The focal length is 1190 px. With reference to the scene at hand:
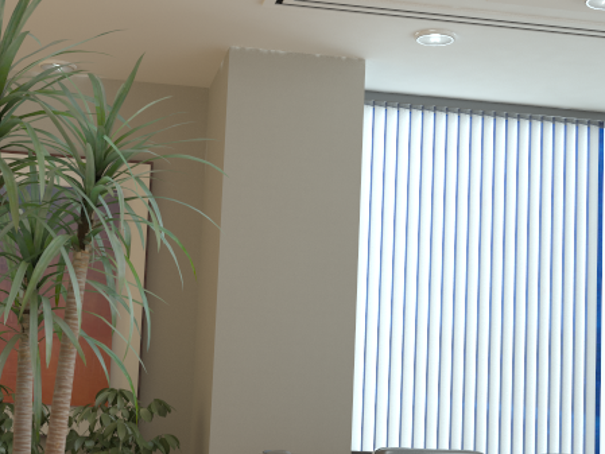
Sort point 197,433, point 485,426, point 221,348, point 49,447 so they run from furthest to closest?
point 485,426 → point 197,433 → point 221,348 → point 49,447

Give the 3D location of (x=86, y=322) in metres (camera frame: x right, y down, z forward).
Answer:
(-1.33, 0.59, 7.25)

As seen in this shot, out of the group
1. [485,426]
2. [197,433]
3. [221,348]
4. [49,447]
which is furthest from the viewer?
[485,426]

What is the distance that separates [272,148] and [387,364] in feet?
5.46

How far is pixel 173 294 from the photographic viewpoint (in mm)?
7424

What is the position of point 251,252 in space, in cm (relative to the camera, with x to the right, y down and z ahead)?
(-29, 14, 661)

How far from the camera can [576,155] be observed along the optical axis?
7963mm

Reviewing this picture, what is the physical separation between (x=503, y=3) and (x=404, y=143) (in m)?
2.40

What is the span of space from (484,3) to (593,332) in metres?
2.77

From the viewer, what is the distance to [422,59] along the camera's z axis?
688cm

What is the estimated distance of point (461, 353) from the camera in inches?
298

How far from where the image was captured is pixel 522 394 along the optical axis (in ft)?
25.0

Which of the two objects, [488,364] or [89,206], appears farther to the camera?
[488,364]

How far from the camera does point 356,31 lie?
6.41 metres

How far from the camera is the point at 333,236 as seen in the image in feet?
22.0

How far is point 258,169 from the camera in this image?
263 inches

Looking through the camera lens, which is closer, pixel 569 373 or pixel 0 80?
pixel 0 80

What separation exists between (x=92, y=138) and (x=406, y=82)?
4.86 meters

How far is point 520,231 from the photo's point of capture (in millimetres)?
7759

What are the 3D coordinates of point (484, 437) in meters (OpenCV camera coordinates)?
(1.15, 1.33, 7.53)

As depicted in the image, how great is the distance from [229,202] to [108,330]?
4.19 feet

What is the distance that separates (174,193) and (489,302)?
215 cm

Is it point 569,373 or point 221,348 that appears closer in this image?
point 221,348
